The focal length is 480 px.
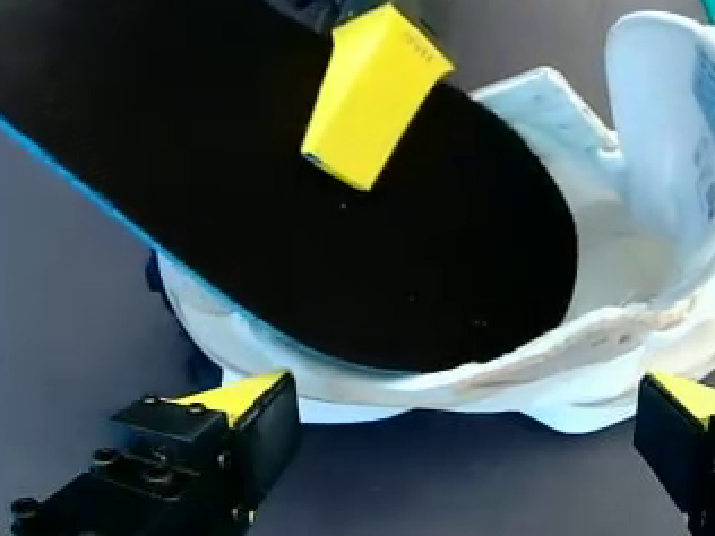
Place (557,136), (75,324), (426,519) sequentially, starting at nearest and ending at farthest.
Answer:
(557,136), (426,519), (75,324)

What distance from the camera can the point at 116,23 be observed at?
3.14 inches

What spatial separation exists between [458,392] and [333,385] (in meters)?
0.033

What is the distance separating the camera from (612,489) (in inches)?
7.49

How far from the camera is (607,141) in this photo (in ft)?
0.444

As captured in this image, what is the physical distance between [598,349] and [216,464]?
0.318 feet

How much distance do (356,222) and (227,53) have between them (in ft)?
0.164

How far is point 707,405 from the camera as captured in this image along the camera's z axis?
7.6 centimetres

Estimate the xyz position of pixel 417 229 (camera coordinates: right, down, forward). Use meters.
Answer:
(0.015, -0.010, 0.121)

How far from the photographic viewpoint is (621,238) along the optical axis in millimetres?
144

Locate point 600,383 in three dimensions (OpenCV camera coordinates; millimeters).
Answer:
(89, 47, 161)

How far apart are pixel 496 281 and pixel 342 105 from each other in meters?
0.065

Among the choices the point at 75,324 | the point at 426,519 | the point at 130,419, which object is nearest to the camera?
the point at 130,419

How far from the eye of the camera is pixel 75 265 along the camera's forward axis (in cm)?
21.8

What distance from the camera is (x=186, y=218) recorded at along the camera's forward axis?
0.092 metres

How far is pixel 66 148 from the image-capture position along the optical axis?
7.8cm

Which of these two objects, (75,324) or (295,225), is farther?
(75,324)

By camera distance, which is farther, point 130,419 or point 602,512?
point 602,512

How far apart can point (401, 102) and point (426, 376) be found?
0.068m

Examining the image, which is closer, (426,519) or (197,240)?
(197,240)

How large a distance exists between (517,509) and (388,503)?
0.189ft

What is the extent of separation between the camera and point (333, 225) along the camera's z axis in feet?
0.365

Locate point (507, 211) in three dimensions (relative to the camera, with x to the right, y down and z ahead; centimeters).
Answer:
(4.4, -1.6, 13.3)
